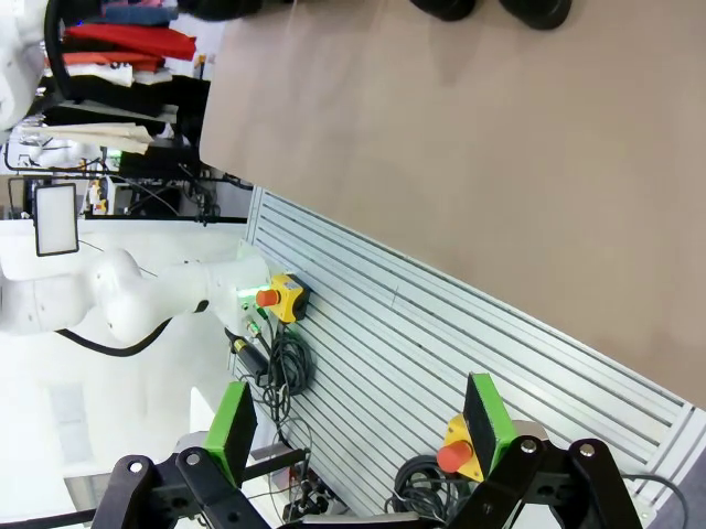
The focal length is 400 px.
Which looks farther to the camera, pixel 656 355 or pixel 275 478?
pixel 275 478

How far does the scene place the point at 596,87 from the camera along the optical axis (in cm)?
29.4

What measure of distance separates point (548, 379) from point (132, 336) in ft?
2.43

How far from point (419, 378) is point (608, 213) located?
0.43m

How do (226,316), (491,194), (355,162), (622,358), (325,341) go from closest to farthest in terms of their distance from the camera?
1. (622,358)
2. (491,194)
3. (355,162)
4. (325,341)
5. (226,316)

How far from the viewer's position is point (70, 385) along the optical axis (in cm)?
104.3

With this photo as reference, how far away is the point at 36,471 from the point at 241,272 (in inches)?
43.97

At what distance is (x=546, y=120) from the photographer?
33.6 centimetres

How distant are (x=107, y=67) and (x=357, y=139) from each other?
61.77 inches

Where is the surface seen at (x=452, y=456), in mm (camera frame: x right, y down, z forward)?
(132, 244, 482)

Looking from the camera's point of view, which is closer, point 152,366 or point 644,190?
point 644,190

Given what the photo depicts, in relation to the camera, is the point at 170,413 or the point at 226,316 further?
the point at 170,413

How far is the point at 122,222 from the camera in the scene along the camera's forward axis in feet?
3.34

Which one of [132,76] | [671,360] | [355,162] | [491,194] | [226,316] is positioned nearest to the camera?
[671,360]

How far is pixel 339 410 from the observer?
79.8 centimetres

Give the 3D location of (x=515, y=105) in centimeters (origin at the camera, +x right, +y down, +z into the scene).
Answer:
(16.4, -16.9, 35.7)

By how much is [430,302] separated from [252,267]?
473 millimetres

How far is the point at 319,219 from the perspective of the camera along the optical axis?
0.81 metres

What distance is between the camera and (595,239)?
314 mm

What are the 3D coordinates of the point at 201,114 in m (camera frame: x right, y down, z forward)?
(-0.764, -0.801, 1.813)

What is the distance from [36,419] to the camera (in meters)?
0.97

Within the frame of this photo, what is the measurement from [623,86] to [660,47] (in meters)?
0.06

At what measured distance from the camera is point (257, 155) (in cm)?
71.3
